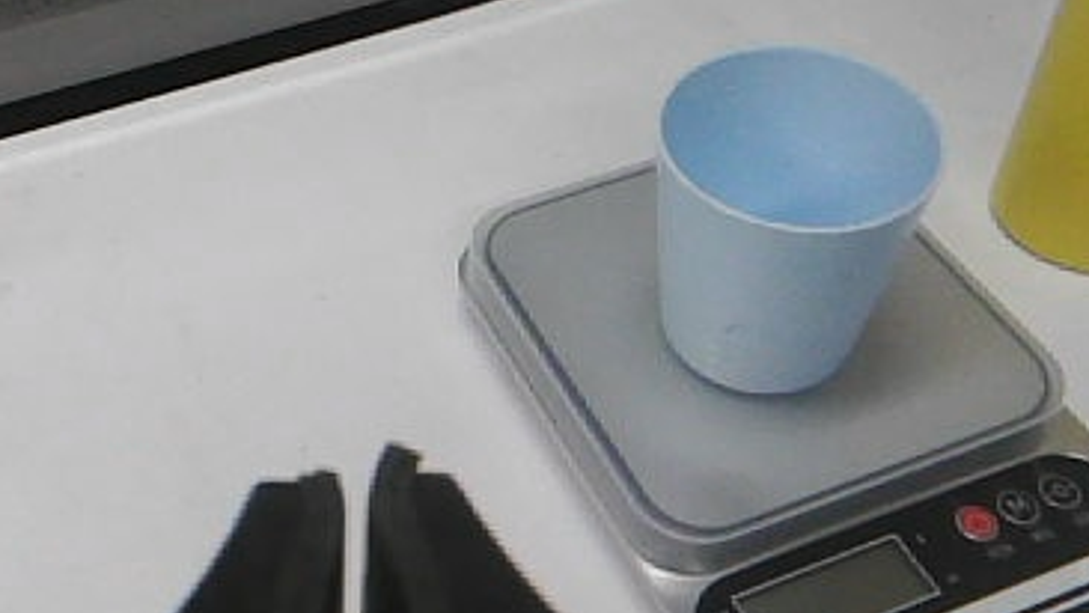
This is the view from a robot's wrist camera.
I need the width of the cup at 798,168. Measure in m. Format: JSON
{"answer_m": 0.066}
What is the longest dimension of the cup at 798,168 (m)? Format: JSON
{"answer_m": 0.099}
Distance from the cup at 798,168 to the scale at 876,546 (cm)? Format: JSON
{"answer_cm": 11.1}
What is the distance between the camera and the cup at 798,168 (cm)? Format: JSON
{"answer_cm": 43.4}
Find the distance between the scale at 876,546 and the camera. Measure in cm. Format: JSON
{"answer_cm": 41.7}
